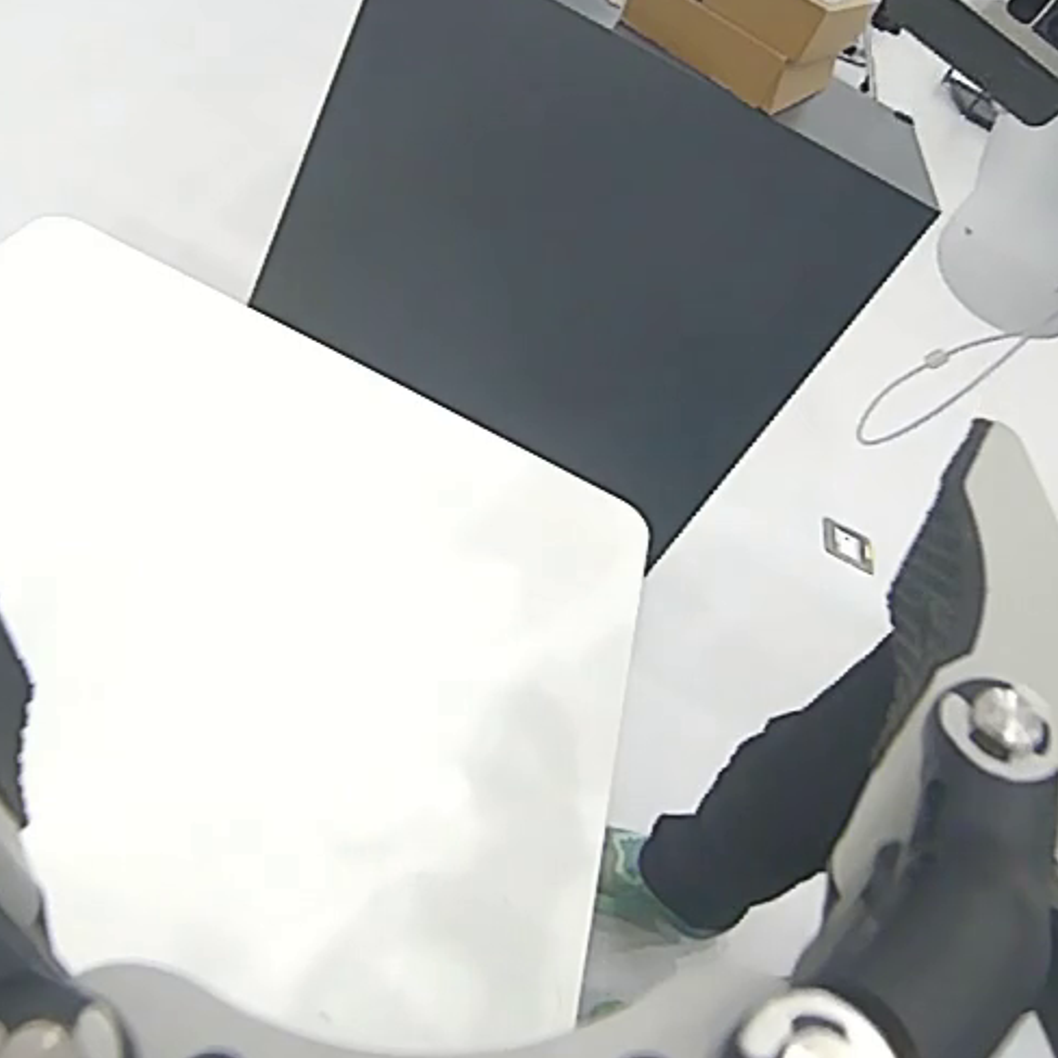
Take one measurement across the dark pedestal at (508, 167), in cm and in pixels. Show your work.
Physical size ~ 70.9 cm
Opposite edges: (340, 60), (813, 363)
Apparent size = sqrt((813 - 340)**2 + (363 - 60)**2) = 562 px
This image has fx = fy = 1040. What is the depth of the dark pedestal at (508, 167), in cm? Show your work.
Distance from the camera = focal length * physical size / apparent size = 1040 * 70.9 / 562 = 131.2 cm
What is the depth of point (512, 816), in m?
0.64
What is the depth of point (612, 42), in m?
1.19
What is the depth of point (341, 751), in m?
0.63
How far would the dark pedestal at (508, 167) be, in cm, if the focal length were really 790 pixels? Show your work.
Distance from the camera = focal length * physical size / apparent size = 790 * 70.9 / 562 = 99.7 cm
